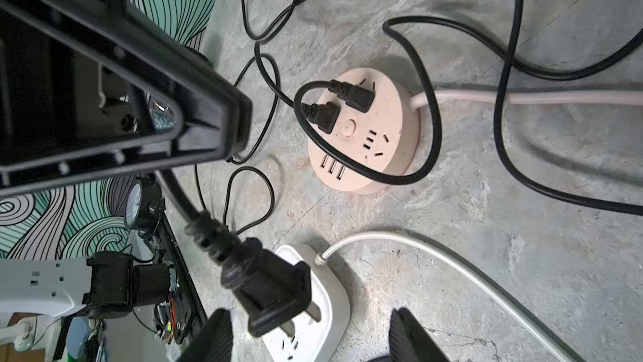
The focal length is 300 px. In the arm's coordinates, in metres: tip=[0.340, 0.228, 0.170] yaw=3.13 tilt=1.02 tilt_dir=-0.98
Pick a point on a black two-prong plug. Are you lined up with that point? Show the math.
Black two-prong plug: pixel (272, 299)
Going straight down, the gripper lands at: (466, 291)
Offset right in the picture ≈ -0.015 m
Offset up in the picture ≈ 0.007 m (as if seen from straight overhead; perspective puts the point's pixel below the landing spot)
Picture right, in the arm's axes = (cos(yaw), sin(yaw)) = (cos(3.13), sin(3.13)) = (-1.000, 0.012)
Picture up, in the arm's axes = (-sin(yaw), cos(yaw)) = (-0.012, -1.000)
Move = offset right · picture right + offset up · picture up = -0.015 · (-1.000, 0.012) + 0.007 · (-0.012, -1.000) = (0.015, -0.007) m
Goal = tip + move = (0.340, 0.228) + (0.015, -0.007) = (0.355, 0.221) m
Length of the move = √(0.015² + (-0.007)²) = 0.017 m
Lined up (within 0.02 m)? 0.017 < 0.02, so yes
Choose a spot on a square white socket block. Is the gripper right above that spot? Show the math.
Square white socket block: pixel (331, 289)
Going straight down, the gripper lands at: (466, 291)
Offset right in the picture ≈ -0.107 m
Offset up in the picture ≈ -0.003 m
Picture right, in the arm's axes = (cos(yaw), sin(yaw)) = (cos(3.13), sin(3.13)) = (-1.000, 0.012)
Picture up, in the arm's axes = (-sin(yaw), cos(yaw)) = (-0.012, -1.000)
Move = offset right · picture right + offset up · picture up = -0.107 · (-1.000, 0.012) + (-0.003) · (-0.012, -1.000) = (0.107, 0.002) m
Goal = tip + move = (0.340, 0.228) + (0.107, 0.002) = (0.447, 0.230) m
Length of the move = √(0.107² + 0.002²) = 0.107 m
Lined up (within 0.02 m)? 0.107 ≥ 0.02, so no
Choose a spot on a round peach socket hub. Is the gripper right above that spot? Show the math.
Round peach socket hub: pixel (366, 129)
Going straight down, the gripper lands at: (466, 291)
Offset right in the picture ≈ -0.053 m
Offset up in the picture ≈ 0.121 m
Picture right, in the arm's axes = (cos(yaw), sin(yaw)) = (cos(3.13), sin(3.13)) = (-1.000, 0.012)
Picture up, in the arm's axes = (-sin(yaw), cos(yaw)) = (-0.012, -1.000)
Move = offset right · picture right + offset up · picture up = -0.053 · (-1.000, 0.012) + 0.121 · (-0.012, -1.000) = (0.052, -0.122) m
Goal = tip + move = (0.340, 0.228) + (0.052, -0.122) = (0.392, 0.106) m
Length of the move = √(0.052² + (-0.122)²) = 0.133 m
Lined up (within 0.02 m)? 0.133 ≥ 0.02, so no
